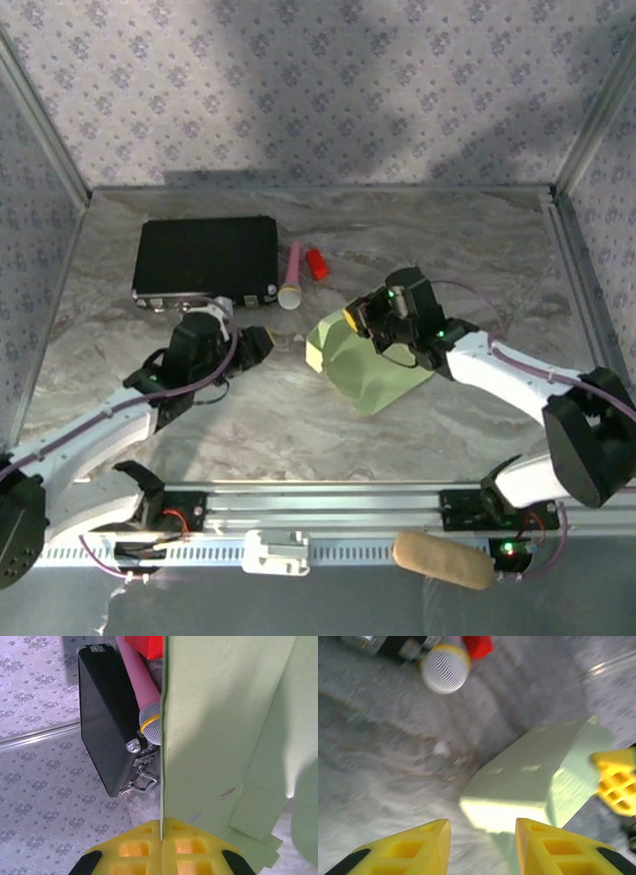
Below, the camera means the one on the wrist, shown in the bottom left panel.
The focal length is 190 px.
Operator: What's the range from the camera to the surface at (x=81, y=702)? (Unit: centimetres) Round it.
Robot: approximately 41 centimetres
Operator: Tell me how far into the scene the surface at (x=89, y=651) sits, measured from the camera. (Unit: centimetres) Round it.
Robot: approximately 31 centimetres
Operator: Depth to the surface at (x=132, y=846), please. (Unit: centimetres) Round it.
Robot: approximately 7 centimetres
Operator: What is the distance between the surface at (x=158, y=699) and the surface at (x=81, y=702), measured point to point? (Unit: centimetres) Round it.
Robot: approximately 24 centimetres
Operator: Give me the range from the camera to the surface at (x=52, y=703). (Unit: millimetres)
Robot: approximately 642 millimetres
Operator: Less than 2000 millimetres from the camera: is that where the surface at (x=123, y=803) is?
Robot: yes
